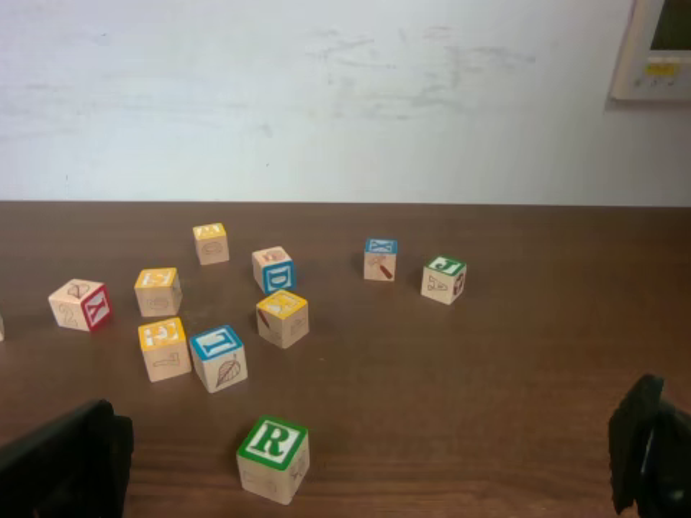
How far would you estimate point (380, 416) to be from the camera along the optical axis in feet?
1.024

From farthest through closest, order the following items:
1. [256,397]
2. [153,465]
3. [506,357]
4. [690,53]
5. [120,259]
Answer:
[690,53]
[120,259]
[506,357]
[256,397]
[153,465]

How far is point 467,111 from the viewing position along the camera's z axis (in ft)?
1.864

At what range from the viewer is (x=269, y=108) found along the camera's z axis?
1.853 feet

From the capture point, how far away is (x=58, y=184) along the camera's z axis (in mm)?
613

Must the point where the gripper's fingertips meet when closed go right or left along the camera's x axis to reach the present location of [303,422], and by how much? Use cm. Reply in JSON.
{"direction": "left", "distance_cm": 2.8}

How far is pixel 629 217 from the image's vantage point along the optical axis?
0.596 m

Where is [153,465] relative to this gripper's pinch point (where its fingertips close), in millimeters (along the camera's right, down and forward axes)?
(-115, 89, 184)

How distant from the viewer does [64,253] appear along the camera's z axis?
1.643 feet

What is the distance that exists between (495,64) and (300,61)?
0.747ft

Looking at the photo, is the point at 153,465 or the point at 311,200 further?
the point at 311,200

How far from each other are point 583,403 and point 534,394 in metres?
0.033

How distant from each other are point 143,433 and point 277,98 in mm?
404

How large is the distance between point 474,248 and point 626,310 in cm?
16.1

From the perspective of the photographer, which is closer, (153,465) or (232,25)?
(153,465)

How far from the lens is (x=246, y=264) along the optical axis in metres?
0.486

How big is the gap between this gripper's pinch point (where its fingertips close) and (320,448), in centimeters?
21.3

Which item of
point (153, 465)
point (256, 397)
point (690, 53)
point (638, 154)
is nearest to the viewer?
point (153, 465)

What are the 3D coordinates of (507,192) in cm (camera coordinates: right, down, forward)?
(21.6, -8.9, 62.2)

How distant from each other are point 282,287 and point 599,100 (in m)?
0.445

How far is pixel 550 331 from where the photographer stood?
394mm

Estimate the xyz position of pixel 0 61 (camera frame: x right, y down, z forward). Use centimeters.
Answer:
(-39.8, -22.9, 53.5)

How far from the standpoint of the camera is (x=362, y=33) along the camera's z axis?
524 mm

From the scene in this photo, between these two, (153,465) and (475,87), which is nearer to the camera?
(153,465)

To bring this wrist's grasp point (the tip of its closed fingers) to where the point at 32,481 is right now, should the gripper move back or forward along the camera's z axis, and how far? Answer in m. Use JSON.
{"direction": "back", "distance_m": 0.029}

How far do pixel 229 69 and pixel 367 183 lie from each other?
0.711 feet

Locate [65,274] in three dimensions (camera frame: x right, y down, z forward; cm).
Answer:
(-27.9, 1.5, 46.3)
